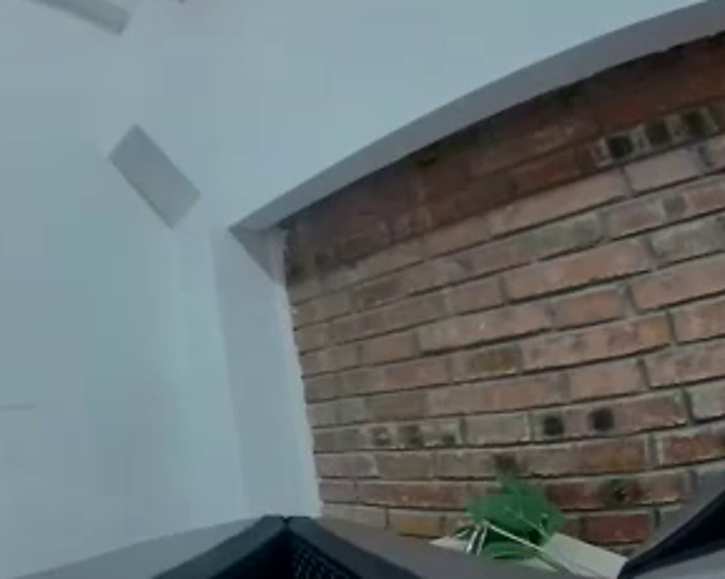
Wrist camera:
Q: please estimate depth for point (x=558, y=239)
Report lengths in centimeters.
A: 61.6
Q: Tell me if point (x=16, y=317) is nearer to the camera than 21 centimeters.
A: No
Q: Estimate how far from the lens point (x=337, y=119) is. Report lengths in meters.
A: 0.683
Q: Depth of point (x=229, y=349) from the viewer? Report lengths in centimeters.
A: 72.4
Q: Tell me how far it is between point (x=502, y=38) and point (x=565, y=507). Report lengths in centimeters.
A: 73.8
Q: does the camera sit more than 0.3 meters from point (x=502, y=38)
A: Yes
